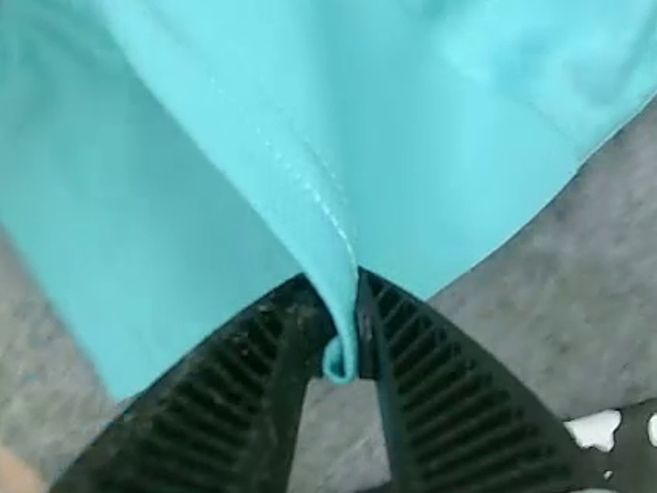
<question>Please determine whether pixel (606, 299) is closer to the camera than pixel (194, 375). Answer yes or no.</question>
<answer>no</answer>
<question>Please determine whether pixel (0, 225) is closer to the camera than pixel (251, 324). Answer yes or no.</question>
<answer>no</answer>
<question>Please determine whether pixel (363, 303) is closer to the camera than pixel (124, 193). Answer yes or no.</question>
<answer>yes</answer>
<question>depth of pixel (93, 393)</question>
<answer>23.8 centimeters</answer>
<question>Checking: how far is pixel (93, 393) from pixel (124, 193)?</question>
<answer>6.8 centimeters</answer>
